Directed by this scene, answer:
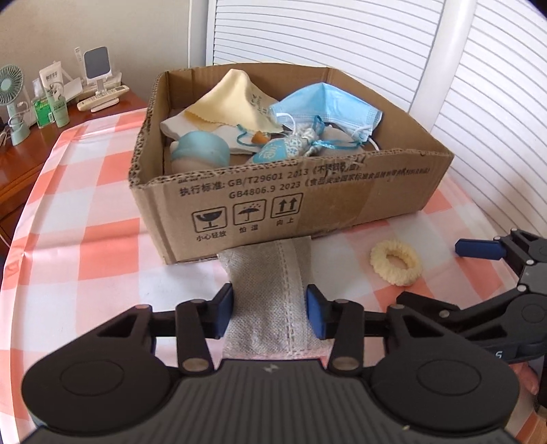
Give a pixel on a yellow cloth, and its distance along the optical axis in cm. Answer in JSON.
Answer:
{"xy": [229, 102], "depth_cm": 26.1}

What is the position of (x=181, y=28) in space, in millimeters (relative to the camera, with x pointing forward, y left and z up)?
(641, 314, 700)

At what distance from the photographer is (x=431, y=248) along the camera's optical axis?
0.694 feet

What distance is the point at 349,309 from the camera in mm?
93

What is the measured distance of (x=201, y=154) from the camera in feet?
0.550

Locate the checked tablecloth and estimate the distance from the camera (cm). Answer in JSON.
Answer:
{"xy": [85, 212], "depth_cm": 19.3}

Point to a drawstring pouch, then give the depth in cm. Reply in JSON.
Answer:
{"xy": [291, 147], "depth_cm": 19.8}

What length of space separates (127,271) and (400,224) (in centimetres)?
24.3

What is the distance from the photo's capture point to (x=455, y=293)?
18.2 centimetres

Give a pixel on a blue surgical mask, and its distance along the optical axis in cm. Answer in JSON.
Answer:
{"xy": [328, 106], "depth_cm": 28.8}

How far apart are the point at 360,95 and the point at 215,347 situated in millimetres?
323

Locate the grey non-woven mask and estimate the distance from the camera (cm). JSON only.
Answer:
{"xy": [270, 301], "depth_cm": 14.4}

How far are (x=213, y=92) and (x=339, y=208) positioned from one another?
20.0 centimetres

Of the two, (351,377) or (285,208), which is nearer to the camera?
(351,377)

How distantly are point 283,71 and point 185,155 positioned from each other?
0.788 feet

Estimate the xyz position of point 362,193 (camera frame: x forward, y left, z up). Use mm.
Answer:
(175, -65, 26)

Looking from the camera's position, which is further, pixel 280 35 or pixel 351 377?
pixel 280 35

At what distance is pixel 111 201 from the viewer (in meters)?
0.206

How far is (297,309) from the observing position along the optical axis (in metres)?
0.142

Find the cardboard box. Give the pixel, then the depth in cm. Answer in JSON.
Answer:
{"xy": [308, 191], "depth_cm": 15.6}

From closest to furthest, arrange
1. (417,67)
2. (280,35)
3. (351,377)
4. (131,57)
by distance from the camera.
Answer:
(351,377) → (417,67) → (280,35) → (131,57)

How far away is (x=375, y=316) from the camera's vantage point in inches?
3.84

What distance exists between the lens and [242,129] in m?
0.249
